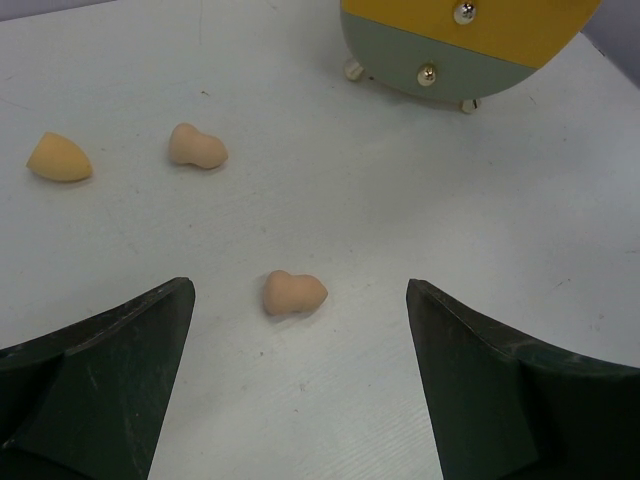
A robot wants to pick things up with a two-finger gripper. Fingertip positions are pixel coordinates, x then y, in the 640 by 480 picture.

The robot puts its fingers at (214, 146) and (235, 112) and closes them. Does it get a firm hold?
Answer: No

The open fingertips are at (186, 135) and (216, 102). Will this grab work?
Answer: No

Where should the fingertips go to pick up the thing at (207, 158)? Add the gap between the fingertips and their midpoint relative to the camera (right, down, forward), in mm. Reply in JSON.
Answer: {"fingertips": [[159, 155], [239, 158]], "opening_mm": 79, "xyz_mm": [-113, -88, 396]}

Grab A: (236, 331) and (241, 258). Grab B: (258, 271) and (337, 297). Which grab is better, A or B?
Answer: B

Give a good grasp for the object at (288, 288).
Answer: [[293, 328], [296, 268]]

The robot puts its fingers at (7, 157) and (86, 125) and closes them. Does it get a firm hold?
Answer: No

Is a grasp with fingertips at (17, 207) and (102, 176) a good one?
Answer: No

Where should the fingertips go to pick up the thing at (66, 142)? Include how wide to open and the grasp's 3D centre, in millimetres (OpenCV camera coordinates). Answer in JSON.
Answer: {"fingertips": [[63, 128], [66, 203]], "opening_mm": 85, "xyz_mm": [-234, -74, 367]}

